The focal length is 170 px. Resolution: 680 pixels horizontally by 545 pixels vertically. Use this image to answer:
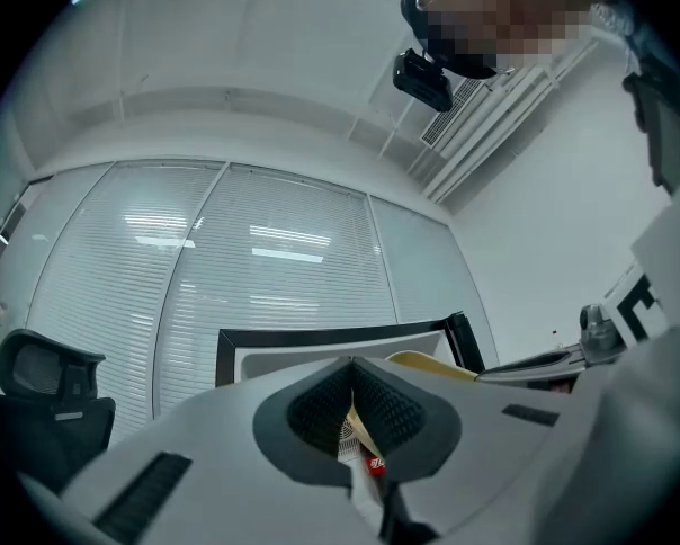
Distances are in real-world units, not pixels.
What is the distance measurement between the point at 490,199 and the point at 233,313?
2350 millimetres

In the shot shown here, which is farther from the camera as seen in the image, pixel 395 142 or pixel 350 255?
pixel 395 142

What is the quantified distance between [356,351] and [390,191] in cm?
157.8

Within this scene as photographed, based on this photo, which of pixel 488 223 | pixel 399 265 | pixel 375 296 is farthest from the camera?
pixel 488 223

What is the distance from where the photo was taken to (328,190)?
1184 millimetres

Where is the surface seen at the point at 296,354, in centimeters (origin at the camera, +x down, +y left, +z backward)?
(10.4, 5.6, -20.2)

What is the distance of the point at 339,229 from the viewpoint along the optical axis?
1.03 m

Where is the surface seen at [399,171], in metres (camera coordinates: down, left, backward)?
(-1.219, -0.702, -1.799)

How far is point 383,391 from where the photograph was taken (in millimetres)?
78

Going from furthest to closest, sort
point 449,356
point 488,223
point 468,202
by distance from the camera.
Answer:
point 468,202 > point 488,223 > point 449,356

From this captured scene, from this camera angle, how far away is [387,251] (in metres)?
1.08

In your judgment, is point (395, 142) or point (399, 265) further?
point (395, 142)

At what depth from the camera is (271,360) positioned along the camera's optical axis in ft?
0.64

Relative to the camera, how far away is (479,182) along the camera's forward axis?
148.2 cm

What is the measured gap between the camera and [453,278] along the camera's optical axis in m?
1.24

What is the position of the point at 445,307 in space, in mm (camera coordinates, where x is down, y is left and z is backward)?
(250, -729, -1050)

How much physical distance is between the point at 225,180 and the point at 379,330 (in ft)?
4.00

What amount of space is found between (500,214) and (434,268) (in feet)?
3.41

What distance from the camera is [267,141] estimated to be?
1.21 metres

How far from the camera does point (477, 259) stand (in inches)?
56.79

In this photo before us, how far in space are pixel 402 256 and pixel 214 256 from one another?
108.9cm

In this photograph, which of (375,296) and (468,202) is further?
(468,202)

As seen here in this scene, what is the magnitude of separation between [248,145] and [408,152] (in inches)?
71.90
